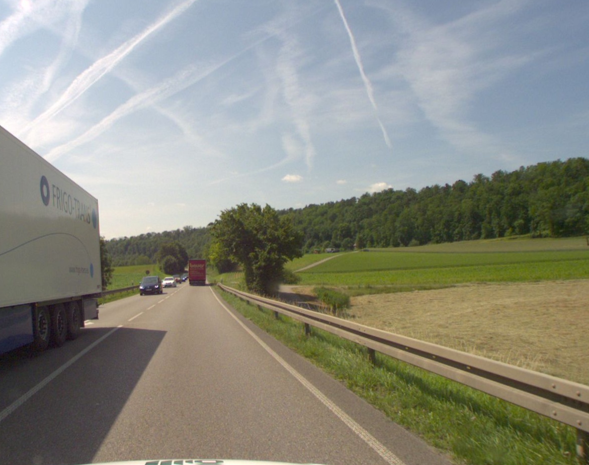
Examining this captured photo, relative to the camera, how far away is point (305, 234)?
48717mm

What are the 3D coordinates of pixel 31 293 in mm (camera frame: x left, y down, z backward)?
(4831, 1081, -8092)

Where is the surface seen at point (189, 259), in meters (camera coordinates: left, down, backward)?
(15.78, 3.89, -70.06)

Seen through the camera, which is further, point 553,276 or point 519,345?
point 553,276

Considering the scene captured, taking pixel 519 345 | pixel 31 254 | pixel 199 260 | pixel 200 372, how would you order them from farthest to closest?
1. pixel 199 260
2. pixel 519 345
3. pixel 31 254
4. pixel 200 372

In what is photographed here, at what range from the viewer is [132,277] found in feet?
162

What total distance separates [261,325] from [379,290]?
6592 cm

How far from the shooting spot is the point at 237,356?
29.8 feet

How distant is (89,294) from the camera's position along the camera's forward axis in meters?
12.7

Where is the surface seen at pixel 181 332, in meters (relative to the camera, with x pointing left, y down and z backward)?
(3.14, 2.68, -12.83)

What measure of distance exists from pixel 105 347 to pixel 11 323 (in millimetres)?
2779

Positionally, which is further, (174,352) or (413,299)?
(413,299)

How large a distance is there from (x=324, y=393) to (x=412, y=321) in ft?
116

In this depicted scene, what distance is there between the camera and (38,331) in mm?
8461

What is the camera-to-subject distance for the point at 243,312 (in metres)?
19.7

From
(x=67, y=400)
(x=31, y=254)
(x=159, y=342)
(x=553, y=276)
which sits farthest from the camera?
(x=553, y=276)

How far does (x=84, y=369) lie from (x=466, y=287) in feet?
255

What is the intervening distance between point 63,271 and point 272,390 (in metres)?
6.33

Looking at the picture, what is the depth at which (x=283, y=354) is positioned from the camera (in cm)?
952

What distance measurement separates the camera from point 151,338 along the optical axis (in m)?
11.4

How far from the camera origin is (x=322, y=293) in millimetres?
61993

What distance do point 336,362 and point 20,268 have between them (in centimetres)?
558
